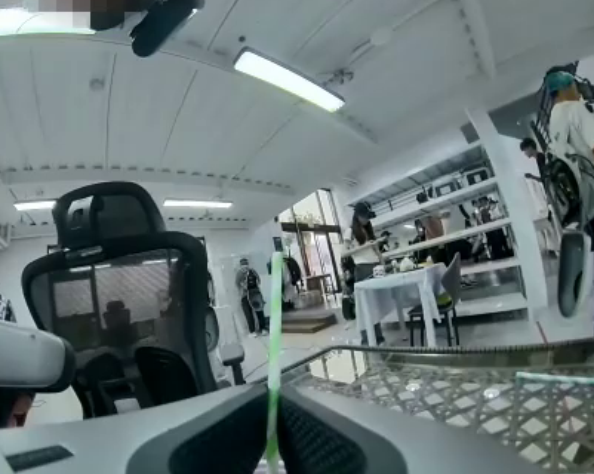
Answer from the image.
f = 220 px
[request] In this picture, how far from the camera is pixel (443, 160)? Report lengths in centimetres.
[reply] 214.4
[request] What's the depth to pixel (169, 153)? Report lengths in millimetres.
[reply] 2455
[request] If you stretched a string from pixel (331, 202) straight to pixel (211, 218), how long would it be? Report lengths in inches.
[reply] 104.6
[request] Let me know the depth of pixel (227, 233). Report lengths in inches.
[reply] 177.3
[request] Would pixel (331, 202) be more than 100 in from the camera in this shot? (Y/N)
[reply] Y
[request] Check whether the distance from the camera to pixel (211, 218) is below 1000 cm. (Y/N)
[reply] Y
